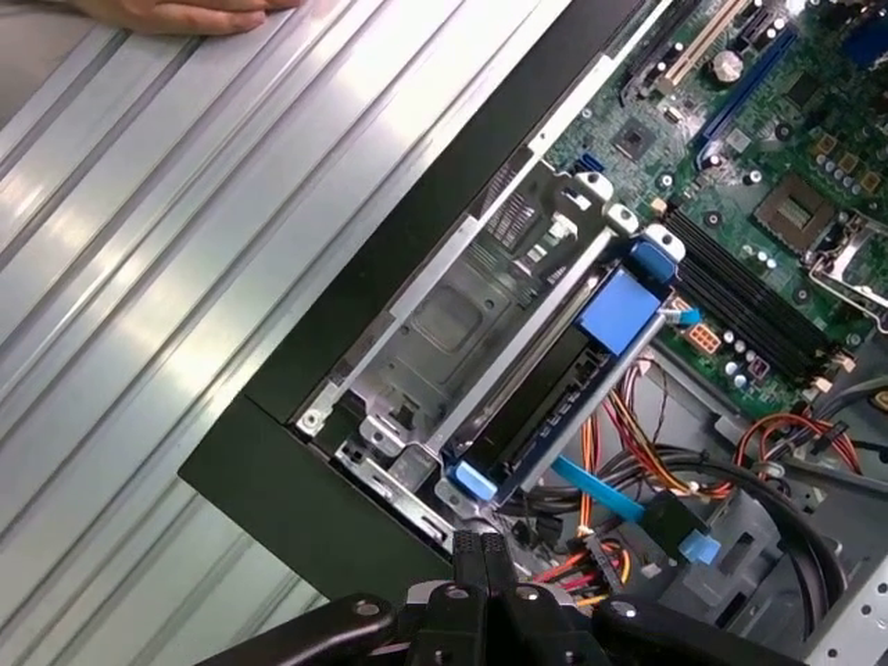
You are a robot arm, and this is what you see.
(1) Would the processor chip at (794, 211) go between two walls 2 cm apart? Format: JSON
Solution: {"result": false}
